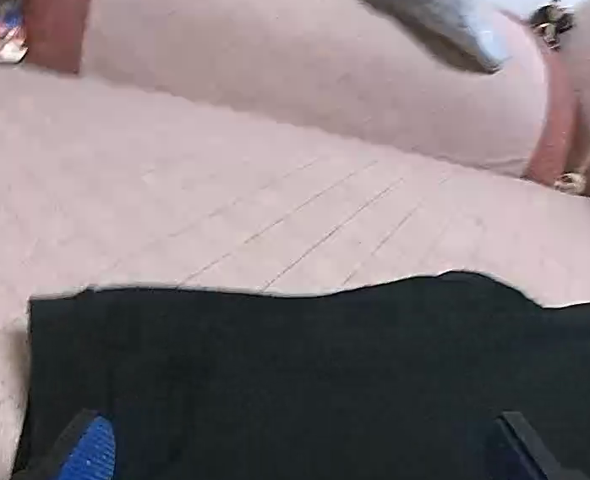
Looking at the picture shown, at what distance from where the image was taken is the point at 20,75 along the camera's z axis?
1.561 feet

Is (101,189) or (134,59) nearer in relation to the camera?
(101,189)

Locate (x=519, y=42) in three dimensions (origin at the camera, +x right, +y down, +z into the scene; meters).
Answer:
(0.337, -0.303, 0.695)

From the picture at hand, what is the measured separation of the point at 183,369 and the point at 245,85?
17.17 inches

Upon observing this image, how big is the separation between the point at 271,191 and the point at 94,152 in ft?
0.491

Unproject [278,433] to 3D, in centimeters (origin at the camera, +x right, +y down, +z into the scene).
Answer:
(-0.7, 8.4, 21.7)

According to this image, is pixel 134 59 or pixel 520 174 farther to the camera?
pixel 520 174

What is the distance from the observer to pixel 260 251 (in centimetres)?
35.5

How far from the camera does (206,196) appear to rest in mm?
390

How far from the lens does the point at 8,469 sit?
0.171 m

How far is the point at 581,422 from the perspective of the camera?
0.942 ft

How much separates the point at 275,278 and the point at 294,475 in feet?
0.504

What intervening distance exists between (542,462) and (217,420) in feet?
0.516

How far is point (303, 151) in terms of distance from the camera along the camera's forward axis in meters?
0.523

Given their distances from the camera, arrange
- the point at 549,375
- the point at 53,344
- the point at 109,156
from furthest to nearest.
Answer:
the point at 109,156 → the point at 549,375 → the point at 53,344

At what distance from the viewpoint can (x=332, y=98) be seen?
61.6cm

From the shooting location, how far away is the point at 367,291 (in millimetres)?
337

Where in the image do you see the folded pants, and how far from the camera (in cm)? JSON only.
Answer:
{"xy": [346, 449], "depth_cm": 21.9}
